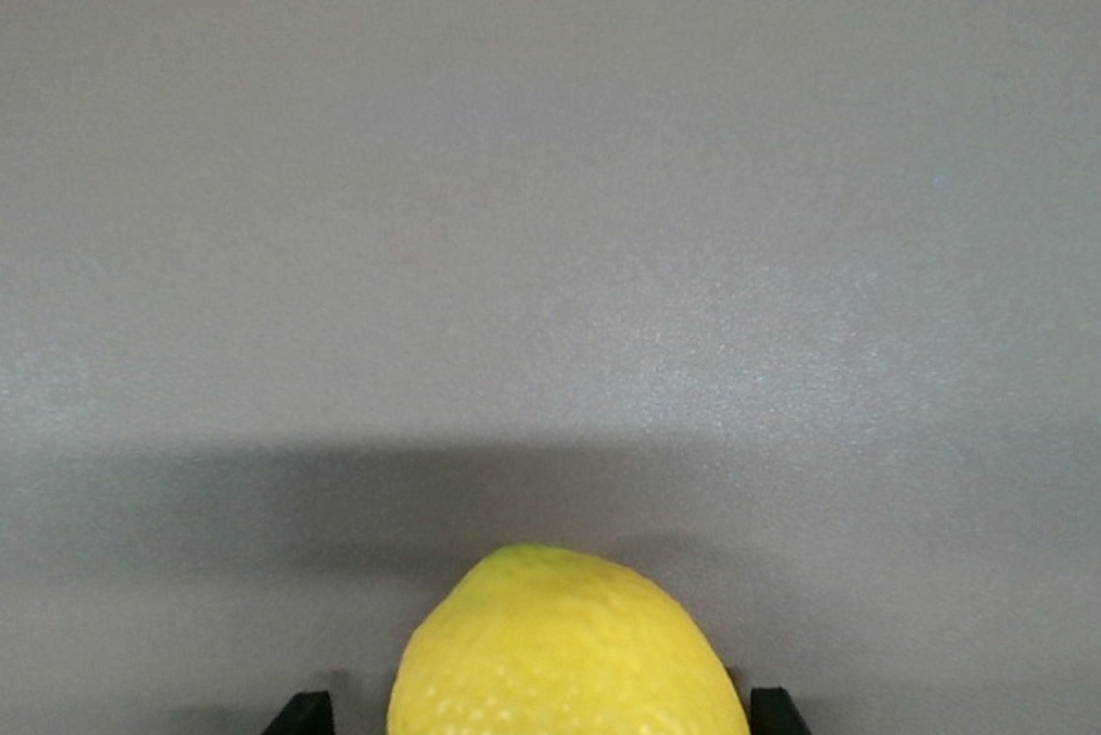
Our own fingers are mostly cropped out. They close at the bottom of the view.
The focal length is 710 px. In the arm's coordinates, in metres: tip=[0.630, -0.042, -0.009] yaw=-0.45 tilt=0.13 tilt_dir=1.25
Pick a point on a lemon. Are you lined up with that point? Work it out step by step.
Lemon: at (570, 723)
Going straight down, the gripper lands at: (544, 700)
Gap right in the picture ~ 0.008 m
Gap up in the picture ~ 0.017 m (measured in the arm's xy plane; from this camera angle, the point appears below the landing spot)
Picture right, in the arm's axes = (cos(yaw), sin(yaw)) = (cos(-0.45), sin(-0.45)) = (0.900, -0.435)
Picture up, in the arm's axes = (-sin(yaw), cos(yaw)) = (0.435, 0.900)
Move = gap right * picture right + gap up * picture up = 0.008 * (0.900, -0.435) + 0.017 * (0.435, 0.900) = (0.015, 0.012) m
New position = tip + move = (0.630, -0.042) + (0.015, 0.012) = (0.645, -0.030) m
Length of the move = sqrt(0.015**2 + 0.012**2) = 0.019 m
Lined up (within 0.02 m)? 0.019 < 0.02, so yes
